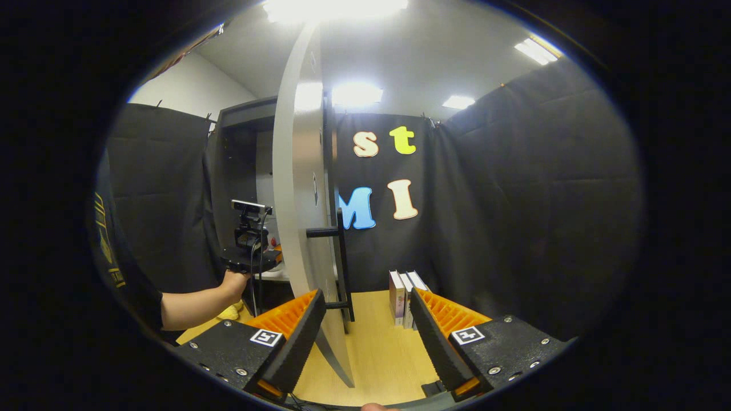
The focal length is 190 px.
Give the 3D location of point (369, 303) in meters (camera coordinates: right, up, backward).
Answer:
(0.013, -0.481, -0.723)

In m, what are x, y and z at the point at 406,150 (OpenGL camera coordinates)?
(0.297, 0.490, -1.253)

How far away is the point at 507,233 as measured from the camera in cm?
67.3

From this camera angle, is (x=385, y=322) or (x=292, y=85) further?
(x=385, y=322)

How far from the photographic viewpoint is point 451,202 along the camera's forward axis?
3.435 feet

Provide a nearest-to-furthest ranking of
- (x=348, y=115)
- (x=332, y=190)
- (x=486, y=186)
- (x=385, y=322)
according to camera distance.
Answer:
(x=332, y=190), (x=385, y=322), (x=486, y=186), (x=348, y=115)

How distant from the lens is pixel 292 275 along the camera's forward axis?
13.2 centimetres

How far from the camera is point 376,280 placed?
100.3 centimetres

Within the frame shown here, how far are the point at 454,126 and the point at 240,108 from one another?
1.23m

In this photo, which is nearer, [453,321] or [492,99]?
[453,321]

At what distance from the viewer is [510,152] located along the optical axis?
0.63 meters

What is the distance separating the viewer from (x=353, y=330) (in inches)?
22.00

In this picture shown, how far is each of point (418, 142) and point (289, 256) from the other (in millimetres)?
1393

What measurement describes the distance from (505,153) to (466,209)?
43.5 cm

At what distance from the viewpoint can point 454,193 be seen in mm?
1034

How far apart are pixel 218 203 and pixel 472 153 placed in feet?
4.02

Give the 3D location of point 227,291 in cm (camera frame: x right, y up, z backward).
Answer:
(-30.5, -20.4, -27.3)

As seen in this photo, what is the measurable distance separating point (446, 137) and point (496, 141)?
46.4cm

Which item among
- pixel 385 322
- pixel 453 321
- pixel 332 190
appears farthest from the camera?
pixel 385 322

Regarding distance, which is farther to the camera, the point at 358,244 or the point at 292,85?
the point at 358,244

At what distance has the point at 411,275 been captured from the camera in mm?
587

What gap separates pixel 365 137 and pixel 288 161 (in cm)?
127.3

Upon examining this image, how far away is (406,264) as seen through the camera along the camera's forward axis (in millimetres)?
1051
